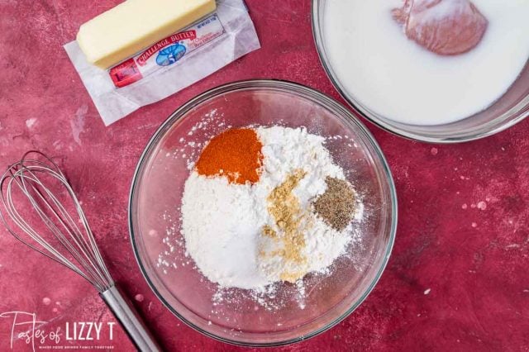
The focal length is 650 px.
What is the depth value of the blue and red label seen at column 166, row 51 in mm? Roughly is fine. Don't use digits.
Five hundred forty-three millimetres.
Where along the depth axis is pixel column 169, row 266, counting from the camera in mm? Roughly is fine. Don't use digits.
Five hundred forty-two millimetres.
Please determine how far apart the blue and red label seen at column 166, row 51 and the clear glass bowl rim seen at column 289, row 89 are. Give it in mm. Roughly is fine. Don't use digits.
One hundred eight millimetres.
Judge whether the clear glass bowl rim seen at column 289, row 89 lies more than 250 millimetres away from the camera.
Yes.
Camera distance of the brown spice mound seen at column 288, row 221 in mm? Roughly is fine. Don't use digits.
Five hundred eight millimetres.
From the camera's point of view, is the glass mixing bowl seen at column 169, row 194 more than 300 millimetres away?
Yes.
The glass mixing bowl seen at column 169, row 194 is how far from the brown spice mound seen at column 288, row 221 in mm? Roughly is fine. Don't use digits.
One hundred six millimetres.
